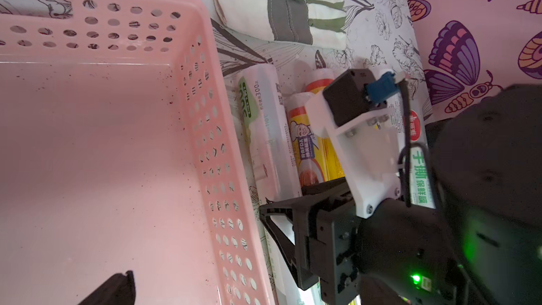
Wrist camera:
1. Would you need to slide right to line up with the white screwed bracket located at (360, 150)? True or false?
true
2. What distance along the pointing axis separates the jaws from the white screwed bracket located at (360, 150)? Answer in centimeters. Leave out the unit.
8.5
